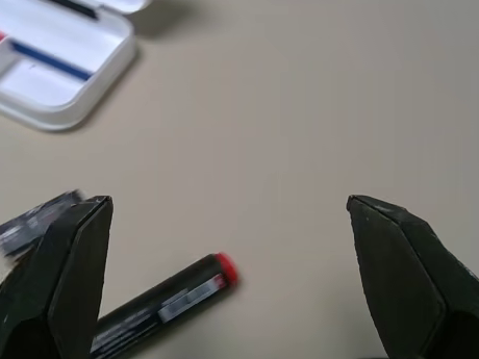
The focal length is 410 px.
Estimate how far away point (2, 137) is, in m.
0.221
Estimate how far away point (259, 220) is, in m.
0.211
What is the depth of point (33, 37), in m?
0.254
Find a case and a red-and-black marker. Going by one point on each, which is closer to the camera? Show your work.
Case: pixel (13, 23), depth ≈ 25.7 cm
Red-and-black marker: pixel (177, 299), depth ≈ 17.5 cm
Depths: 17.5 < 25.7
Closer: red-and-black marker
